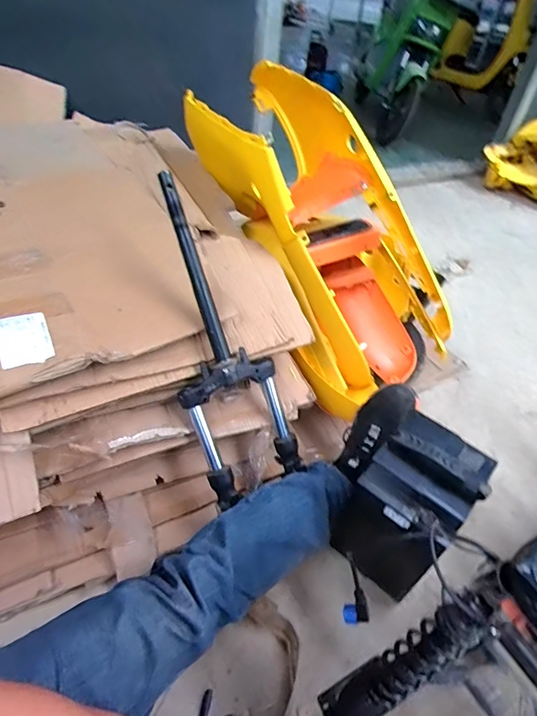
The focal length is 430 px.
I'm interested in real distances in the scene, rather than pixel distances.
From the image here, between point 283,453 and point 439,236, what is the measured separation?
4.566ft

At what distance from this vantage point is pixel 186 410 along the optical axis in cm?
73.7

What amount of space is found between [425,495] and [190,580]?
1.158 feet

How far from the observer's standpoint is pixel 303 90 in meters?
1.118

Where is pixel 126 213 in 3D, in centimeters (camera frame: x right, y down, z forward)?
(-24.7, -25.2, 75.2)

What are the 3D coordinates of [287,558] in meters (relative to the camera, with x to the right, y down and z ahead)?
(0.030, 0.314, 0.676)

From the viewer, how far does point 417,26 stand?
7.356 ft

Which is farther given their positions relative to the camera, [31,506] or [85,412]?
[85,412]

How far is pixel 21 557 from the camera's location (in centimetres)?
71.2

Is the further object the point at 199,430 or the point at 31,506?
the point at 199,430

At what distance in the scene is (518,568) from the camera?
1.166 feet

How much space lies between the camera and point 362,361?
98.0 centimetres

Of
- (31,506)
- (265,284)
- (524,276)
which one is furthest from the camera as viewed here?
(524,276)

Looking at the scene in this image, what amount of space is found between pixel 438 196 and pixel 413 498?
1.922 metres

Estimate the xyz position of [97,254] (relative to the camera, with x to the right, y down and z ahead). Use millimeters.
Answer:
(-281, -171, 713)

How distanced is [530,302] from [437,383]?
659 mm

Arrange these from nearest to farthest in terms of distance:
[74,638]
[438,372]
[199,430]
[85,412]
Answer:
[74,638] < [85,412] < [199,430] < [438,372]

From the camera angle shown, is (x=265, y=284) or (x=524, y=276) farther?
(x=524, y=276)

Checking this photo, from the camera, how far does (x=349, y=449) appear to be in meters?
0.832

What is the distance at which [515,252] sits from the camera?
1811 millimetres

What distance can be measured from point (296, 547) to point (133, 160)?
0.950m

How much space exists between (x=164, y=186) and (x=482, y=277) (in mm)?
1345

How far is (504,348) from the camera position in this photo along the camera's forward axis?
1.326 meters
